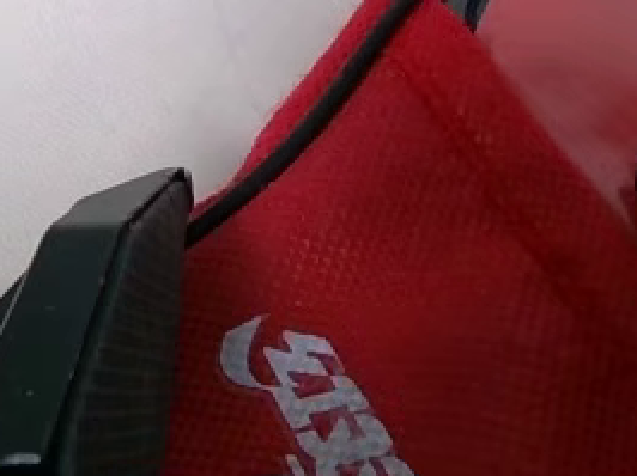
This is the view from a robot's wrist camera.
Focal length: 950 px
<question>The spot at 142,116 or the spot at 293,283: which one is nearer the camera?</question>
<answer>The spot at 293,283.</answer>
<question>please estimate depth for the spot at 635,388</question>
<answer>0.093 m.</answer>
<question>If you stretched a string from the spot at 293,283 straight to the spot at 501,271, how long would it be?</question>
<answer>0.022 m.</answer>
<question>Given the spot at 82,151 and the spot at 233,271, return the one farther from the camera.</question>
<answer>The spot at 82,151.</answer>
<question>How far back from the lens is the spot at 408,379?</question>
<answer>0.094 m.</answer>
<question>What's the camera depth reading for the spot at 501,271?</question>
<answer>0.099 m.</answer>
